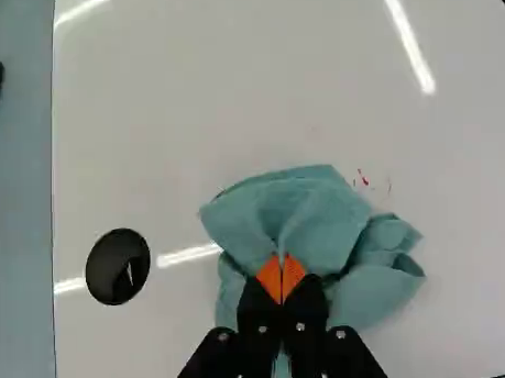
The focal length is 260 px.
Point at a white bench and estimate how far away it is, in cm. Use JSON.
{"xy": [182, 91], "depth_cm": 33.5}
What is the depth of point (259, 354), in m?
0.115
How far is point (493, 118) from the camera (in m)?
0.252
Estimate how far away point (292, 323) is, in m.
0.132
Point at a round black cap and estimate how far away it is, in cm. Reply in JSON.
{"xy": [117, 267], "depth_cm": 29.8}
